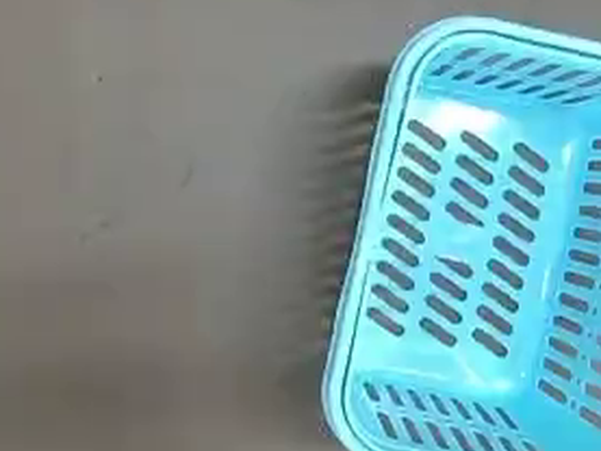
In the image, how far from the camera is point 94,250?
62.4cm

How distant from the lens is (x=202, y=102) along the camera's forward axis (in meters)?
0.621

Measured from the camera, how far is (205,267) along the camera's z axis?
63.3 centimetres

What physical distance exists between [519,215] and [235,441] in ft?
0.905

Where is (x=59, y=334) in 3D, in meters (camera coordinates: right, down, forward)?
(-0.183, 0.083, 0.628)

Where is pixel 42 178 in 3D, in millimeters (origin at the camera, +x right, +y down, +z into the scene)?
(-194, -35, 616)

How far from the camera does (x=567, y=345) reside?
0.623 metres

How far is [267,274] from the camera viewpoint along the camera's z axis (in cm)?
63.7

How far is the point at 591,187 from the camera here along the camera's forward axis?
630 millimetres

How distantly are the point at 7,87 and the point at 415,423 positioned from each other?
0.377m

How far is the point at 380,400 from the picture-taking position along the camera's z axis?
0.590 metres

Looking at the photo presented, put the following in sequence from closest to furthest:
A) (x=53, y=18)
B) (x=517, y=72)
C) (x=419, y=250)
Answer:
(x=517, y=72)
(x=53, y=18)
(x=419, y=250)

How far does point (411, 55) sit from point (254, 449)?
328mm

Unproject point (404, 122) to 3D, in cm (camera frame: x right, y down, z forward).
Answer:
(6.1, -6.1, 50.0)

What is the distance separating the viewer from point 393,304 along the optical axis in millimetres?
649

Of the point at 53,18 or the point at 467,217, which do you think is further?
the point at 467,217

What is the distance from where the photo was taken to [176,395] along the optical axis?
0.640 meters

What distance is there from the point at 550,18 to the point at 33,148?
398 millimetres

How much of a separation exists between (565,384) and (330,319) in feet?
0.565

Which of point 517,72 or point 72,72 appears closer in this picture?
point 517,72

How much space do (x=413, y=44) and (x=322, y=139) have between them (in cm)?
14.9

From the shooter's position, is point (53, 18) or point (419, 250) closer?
point (53, 18)

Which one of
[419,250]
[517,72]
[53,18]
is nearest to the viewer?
[517,72]
